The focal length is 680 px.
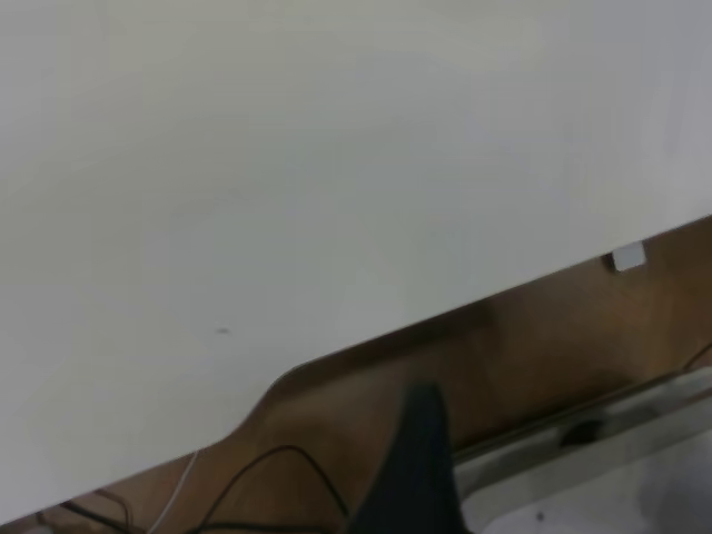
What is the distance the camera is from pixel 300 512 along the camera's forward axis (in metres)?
1.302

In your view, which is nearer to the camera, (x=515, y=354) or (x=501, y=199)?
(x=501, y=199)

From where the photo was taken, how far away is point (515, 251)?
1.392 ft

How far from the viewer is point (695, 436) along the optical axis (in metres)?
0.901

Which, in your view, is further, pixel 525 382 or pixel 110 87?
pixel 525 382

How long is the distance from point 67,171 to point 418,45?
23.5 cm

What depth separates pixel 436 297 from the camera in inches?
16.12

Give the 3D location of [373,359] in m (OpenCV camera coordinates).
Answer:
(0.020, 0.173, 1.385)

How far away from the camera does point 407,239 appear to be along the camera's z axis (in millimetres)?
417

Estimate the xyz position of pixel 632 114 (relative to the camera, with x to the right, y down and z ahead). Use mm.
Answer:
(181, -109, 464)

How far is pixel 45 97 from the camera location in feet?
1.317

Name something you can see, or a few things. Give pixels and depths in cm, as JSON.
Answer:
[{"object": "brown floor", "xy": [534, 356], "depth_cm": 143.9}]

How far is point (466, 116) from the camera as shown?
0.448 m

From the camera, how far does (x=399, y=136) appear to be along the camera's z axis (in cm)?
43.7

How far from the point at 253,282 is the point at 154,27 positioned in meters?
0.176

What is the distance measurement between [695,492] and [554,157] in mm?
645

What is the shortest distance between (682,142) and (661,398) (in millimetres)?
658
